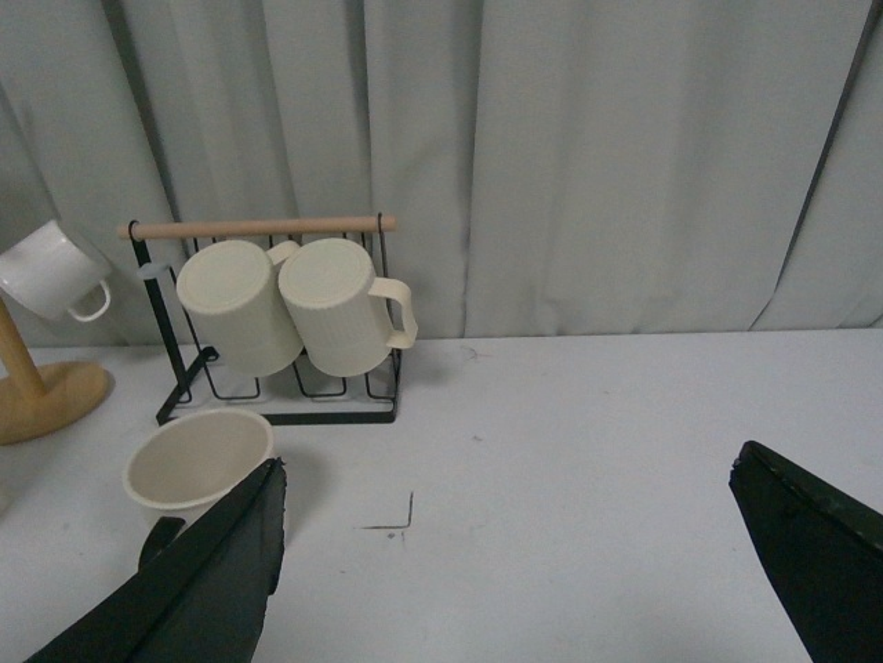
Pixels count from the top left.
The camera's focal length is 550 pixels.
will need to grip the cup at (335, 296), how wide is it
No need to be exact. I'd put it at 9 centimeters.
Which is farther out, the cup at (335, 296) or the rack? The rack, it's more distant.
Kindly provide the distance between the small white mug at (228, 293) and the cup at (335, 296). No need to be exact. My estimate is 8 centimeters.
So how far away from us is the small white mug at (228, 293) in this picture? No need to be exact. Close to 42 centimeters.
